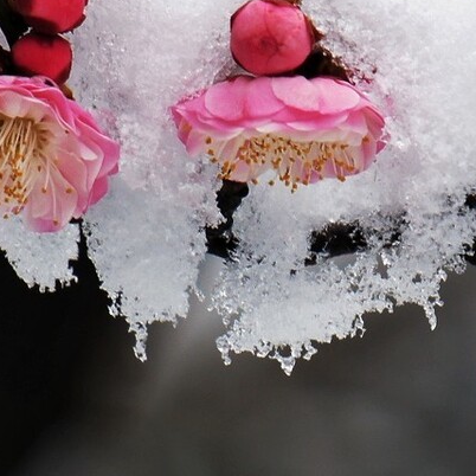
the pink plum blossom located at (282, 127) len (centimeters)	2
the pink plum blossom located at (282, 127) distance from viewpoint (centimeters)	17
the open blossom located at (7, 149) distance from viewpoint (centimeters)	18
